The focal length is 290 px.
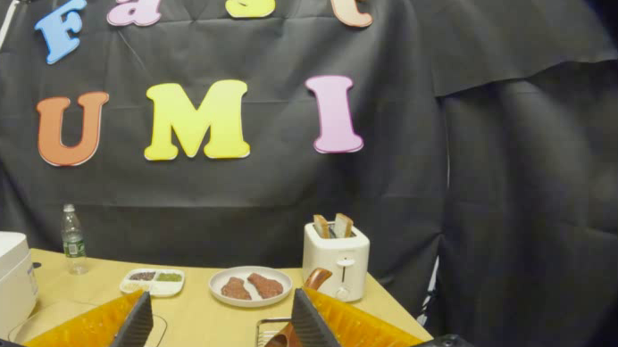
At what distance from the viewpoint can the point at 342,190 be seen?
945mm

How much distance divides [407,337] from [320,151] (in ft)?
2.743

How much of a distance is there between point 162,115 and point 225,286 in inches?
25.59

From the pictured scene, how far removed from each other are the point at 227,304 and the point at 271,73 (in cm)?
81.1

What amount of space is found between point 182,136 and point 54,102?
54.8 cm

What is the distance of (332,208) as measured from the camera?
0.940 meters

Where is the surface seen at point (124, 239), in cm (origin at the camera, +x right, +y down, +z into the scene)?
(-59.7, 25.5, 77.6)

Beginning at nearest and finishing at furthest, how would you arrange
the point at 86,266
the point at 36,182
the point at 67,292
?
the point at 67,292
the point at 86,266
the point at 36,182

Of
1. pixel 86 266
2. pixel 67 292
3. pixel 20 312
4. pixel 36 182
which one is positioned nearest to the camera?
pixel 20 312

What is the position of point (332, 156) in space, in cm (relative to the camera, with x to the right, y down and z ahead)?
(7.9, -6.2, 93.1)

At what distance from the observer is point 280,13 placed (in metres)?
0.929

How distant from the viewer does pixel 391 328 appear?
10.2 centimetres

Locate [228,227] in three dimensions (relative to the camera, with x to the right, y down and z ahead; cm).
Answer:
(-25.1, 19.8, 86.3)

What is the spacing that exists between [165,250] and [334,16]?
3.788 feet

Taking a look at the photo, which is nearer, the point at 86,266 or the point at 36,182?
the point at 86,266

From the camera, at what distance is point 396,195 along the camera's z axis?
97.9 cm

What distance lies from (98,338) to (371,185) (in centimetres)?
94.3

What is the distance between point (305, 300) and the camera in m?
0.135

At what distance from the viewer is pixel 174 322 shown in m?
0.435

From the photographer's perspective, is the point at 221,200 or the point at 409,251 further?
the point at 409,251

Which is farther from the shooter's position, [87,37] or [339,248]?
[87,37]

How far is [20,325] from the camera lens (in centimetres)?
22.7

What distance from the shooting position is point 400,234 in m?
0.986
